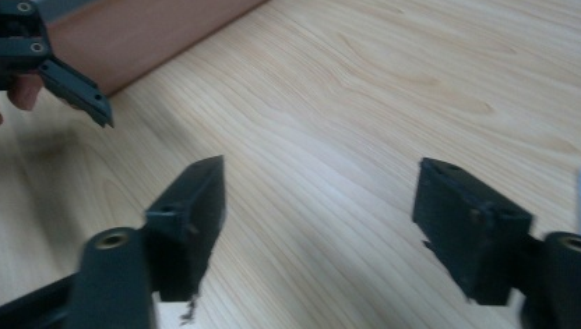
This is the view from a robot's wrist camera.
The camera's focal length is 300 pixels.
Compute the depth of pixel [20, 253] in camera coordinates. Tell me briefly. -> 7.6 inches from the camera.
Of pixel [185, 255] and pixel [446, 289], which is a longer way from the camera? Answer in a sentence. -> I'd go with pixel [446, 289].
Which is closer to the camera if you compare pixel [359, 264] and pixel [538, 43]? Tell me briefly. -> Pixel [359, 264], it seems.
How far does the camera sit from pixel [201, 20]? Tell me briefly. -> Maybe 11.1 inches.
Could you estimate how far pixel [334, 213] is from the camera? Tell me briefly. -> Estimated at 7.0 inches.
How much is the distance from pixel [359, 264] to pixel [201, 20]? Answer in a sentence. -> That's roughly 10.0 inches.
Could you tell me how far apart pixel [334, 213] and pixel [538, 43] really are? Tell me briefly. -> roughly 8.1 inches
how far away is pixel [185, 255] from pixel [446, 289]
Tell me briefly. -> About 5.2 inches, straight-line.
